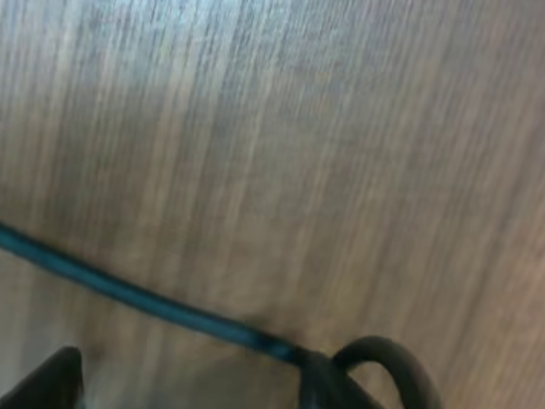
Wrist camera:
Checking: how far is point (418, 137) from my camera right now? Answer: Roughly 4.6 inches.
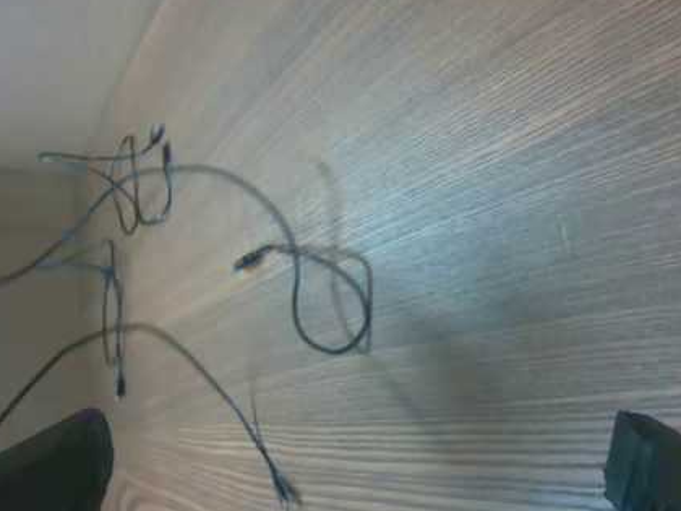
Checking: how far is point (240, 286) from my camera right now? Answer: Roughly 19.3 inches.
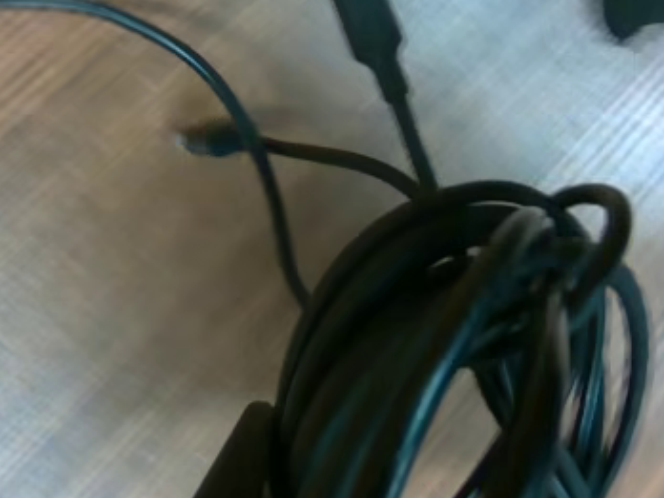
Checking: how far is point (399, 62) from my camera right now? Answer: Roughly 7.7 inches.
